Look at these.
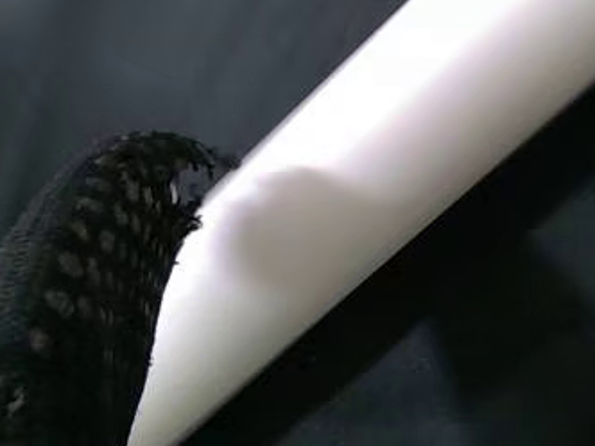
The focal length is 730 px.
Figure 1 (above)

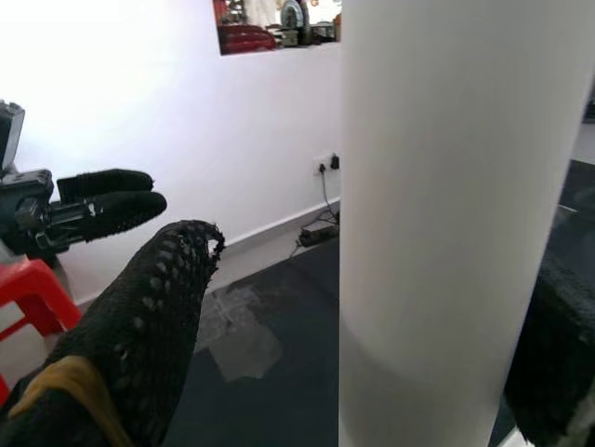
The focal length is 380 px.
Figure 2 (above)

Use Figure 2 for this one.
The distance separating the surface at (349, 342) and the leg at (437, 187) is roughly 0.037 m.
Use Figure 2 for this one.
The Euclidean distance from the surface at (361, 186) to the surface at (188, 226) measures 0.046 m.
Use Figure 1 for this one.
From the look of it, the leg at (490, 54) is 0.097 m from the camera.
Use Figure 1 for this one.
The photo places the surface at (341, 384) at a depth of 0.141 m.
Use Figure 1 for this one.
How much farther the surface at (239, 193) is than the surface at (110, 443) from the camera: 0.038 m.
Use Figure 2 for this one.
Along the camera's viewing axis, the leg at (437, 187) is 0.055 m out.
